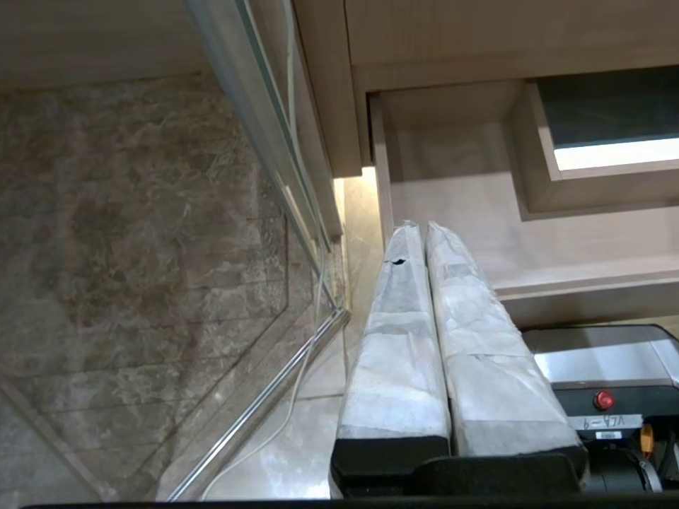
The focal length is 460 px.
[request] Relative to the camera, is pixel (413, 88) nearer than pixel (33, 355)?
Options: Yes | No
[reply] Yes
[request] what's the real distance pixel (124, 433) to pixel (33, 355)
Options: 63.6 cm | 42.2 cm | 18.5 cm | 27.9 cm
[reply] 27.9 cm
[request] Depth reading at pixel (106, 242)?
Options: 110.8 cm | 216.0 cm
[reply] 110.8 cm
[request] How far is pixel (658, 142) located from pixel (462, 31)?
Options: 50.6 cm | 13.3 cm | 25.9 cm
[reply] 50.6 cm
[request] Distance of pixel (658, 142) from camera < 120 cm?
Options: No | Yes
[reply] Yes
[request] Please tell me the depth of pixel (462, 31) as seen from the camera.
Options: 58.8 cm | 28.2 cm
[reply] 58.8 cm
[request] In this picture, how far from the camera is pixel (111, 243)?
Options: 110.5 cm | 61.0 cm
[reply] 110.5 cm
